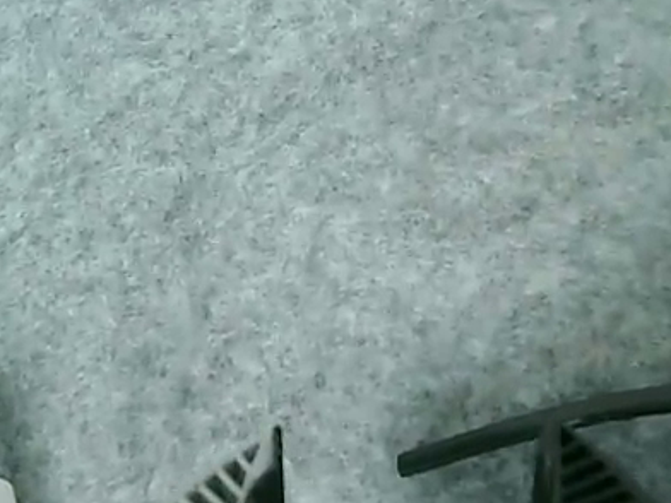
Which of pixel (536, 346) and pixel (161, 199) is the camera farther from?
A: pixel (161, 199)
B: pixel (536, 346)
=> A
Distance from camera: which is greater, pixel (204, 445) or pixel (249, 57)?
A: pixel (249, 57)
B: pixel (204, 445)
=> A
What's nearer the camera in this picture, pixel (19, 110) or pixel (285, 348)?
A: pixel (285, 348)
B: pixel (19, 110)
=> A
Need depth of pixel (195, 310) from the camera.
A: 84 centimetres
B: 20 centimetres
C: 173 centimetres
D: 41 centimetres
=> B
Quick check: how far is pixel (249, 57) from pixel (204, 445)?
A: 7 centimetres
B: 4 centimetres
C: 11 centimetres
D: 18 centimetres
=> C
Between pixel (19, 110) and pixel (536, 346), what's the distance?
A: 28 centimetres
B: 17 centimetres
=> B
